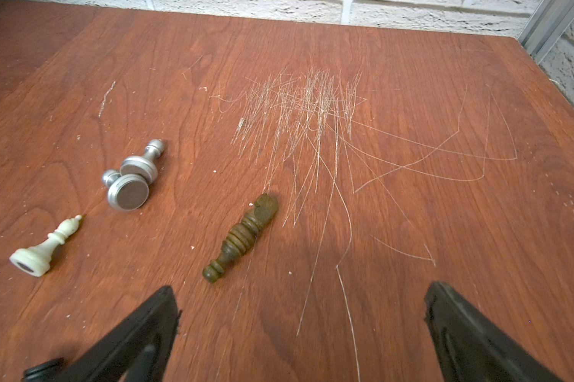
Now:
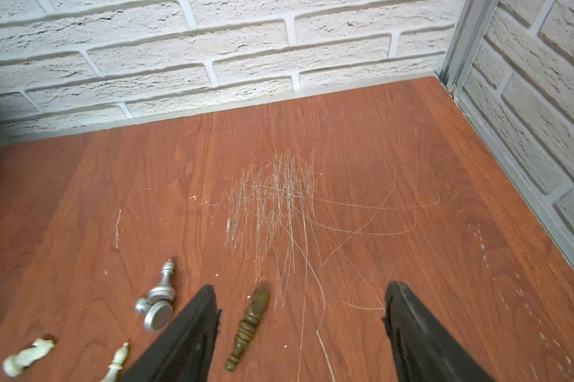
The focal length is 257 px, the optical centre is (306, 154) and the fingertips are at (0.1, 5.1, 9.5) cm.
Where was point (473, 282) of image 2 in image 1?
[563, 259]
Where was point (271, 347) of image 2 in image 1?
[270, 269]
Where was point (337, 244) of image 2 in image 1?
[376, 173]
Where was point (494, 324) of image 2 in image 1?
out of view
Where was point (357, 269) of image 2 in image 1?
[400, 207]
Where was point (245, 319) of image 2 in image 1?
[243, 223]
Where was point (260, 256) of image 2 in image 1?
[274, 164]
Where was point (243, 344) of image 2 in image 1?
[234, 251]
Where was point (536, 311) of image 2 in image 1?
out of view
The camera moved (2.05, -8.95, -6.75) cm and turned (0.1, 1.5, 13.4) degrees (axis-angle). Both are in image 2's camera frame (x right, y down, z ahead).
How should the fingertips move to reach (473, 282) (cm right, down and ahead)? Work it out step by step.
Match in image 1: (563, 259)
Lens distortion: small
Corrected for the turn = (563, 259) rotated by (-0.1, -1.5, -13.4) degrees = (567, 197)
Parallax in x = 567 - 473 = 94 px
Pixels from centre = 567 - 306 = 261 px
Depth = (focal length * move right - pixels from centre * move ahead) / parallax = (257 * 2.05 - 261 * (-6.75)) / 94 = (526.85 - (-1761.75)) / 94 = 2288.6 / 94 = 24.3 cm
Right of the camera ≈ 15.9 cm
Down from the camera ≈ 11.3 cm
Offset = (right, down, depth) - fingertips = (15.9, 11.3, 24.3) - (0.1, 5.1, 9.5) = (15.8, 6.2, 14.8) cm
Would the fingertips close on that exact spot? no
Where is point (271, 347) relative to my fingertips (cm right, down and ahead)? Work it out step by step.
Match in image 1: (270, 269)
Lens distortion: small, but non-square pixels can throw off triangulation
Depth by eye ≈ 23.1 cm
Right of the camera ≈ -3.1 cm
Down from the camera ≈ 16.2 cm
Offset = (right, down, depth) - fingertips = (-3.1, 16.2, 23.1) - (0.1, 5.1, 9.5) = (-3.2, 11.1, 13.6) cm
Would the fingertips close on that exact spot? no
